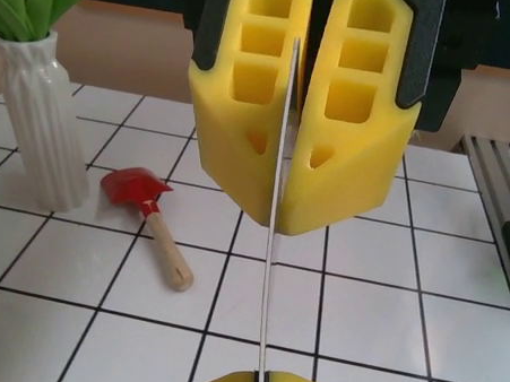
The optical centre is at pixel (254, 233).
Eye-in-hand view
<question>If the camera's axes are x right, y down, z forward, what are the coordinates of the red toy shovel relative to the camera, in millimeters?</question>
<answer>(-130, -53, 498)</answer>
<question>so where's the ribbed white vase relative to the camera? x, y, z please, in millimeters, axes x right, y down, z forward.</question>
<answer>(-191, -131, 390)</answer>
